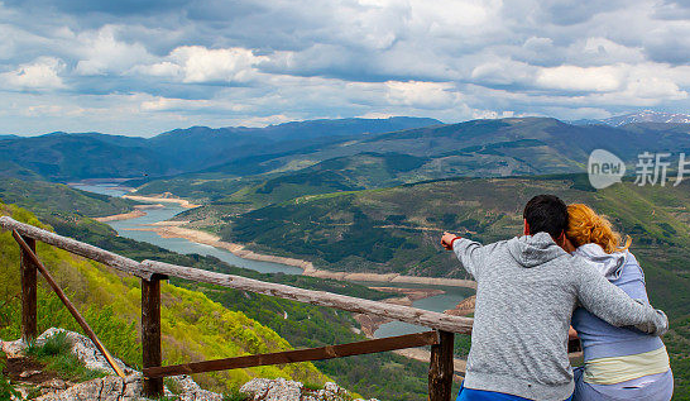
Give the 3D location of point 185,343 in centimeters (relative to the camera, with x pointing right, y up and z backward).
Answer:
(-595, -531, -2127)

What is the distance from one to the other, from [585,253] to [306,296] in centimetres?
254

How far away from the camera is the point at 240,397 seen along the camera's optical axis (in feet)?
22.5

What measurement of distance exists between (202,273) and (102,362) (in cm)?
311

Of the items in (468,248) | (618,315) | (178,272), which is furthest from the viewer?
(178,272)

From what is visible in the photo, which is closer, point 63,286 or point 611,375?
point 611,375

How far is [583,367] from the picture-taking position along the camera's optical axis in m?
4.05

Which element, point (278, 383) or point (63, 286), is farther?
point (63, 286)

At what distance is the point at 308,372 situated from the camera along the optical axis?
27838mm

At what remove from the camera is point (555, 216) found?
3835 mm

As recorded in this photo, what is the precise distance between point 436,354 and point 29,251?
6.25 m

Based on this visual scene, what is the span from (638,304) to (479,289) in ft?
3.39

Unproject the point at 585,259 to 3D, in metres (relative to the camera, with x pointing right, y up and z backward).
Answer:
(1.65, -0.40, -3.77)

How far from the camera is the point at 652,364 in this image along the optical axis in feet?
12.6

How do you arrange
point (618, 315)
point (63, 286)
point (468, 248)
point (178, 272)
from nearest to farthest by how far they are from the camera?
point (618, 315) < point (468, 248) < point (178, 272) < point (63, 286)

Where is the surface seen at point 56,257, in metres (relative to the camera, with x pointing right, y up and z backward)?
(-10.01, -1.95, -19.74)

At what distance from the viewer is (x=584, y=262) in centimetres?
367

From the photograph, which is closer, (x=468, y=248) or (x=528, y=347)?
(x=528, y=347)

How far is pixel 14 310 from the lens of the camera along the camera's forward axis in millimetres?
9808

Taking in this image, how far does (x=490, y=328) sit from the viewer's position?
377cm

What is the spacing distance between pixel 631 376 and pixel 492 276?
3.90 ft

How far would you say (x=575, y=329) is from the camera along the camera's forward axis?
13.2 ft

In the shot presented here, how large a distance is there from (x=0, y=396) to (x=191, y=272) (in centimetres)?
254
